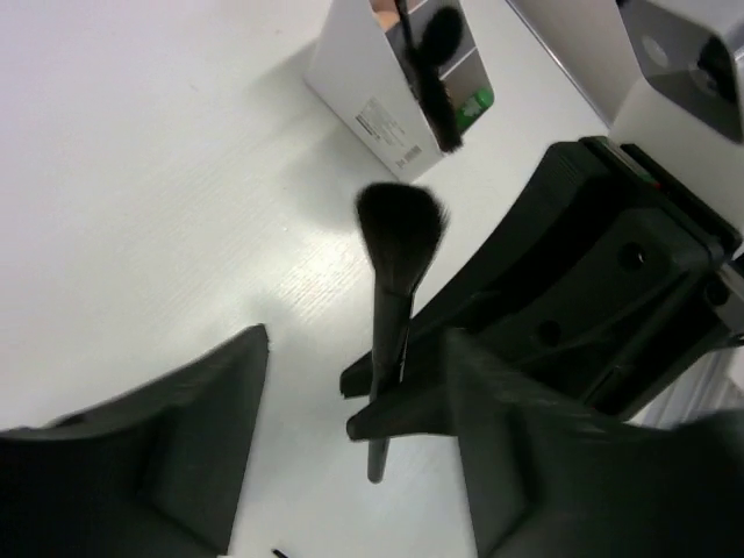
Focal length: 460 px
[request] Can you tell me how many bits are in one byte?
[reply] Eight bits
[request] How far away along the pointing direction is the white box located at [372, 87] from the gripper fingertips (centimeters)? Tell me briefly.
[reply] About 27.6 cm, forward only.
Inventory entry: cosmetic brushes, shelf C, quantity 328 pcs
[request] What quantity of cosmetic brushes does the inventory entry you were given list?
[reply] 328 pcs
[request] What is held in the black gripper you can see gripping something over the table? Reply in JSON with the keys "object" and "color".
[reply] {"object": "brush", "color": "black"}
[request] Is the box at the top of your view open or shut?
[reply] Open
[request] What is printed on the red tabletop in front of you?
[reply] The tabletop is white, with no visible print.
